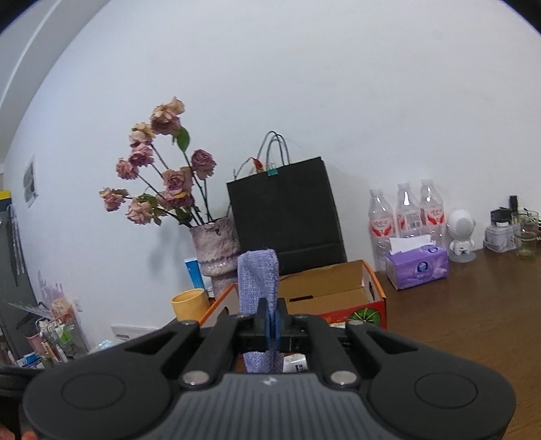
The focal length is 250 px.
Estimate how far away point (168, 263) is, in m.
0.89
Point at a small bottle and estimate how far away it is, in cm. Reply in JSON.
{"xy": [408, 213], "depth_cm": 55.6}
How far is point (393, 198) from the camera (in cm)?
60.7
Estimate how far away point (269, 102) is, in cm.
64.2
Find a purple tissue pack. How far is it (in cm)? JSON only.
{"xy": [423, 265], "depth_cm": 47.0}
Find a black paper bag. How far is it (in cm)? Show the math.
Position in the image: (284, 211)
Endpoints: (274, 170), (299, 271)
Apparent size = √((299 − 274)² + (271 − 170)²) = 104 px
Real size ≈ 24.9 cm
Distance from the camera = focal length × real size / apparent size = 250 × 24.9 / 104 = 59.9 cm
